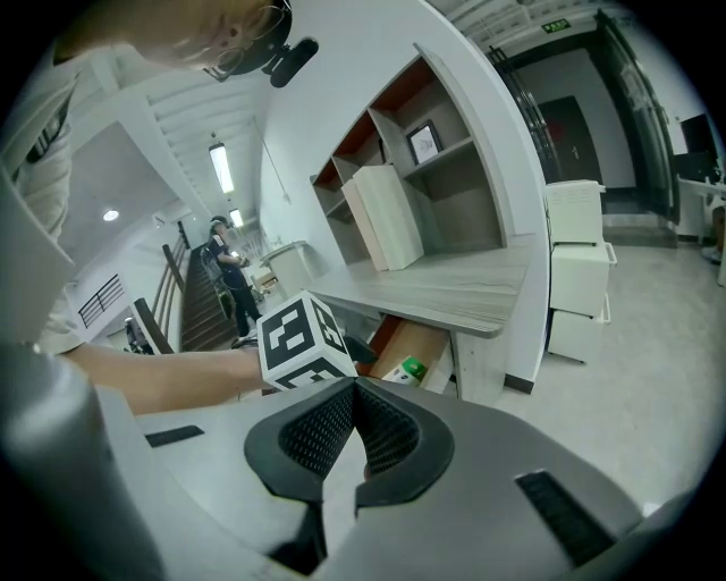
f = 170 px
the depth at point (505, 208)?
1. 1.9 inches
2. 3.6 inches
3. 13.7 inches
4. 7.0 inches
3. 13.7 inches
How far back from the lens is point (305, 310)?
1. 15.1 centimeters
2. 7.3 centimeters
1. 15.1 centimeters
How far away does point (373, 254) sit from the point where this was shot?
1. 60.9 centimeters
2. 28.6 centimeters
1. 60.9 centimeters
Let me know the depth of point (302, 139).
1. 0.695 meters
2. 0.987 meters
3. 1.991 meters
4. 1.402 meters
2. 0.987 meters
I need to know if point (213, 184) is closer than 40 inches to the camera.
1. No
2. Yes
1. No
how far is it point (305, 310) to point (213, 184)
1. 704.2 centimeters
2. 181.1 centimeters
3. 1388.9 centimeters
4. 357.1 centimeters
4. 357.1 centimeters
